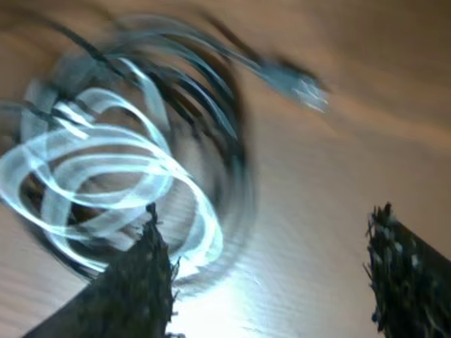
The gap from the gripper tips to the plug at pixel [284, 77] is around 6.6 inches.
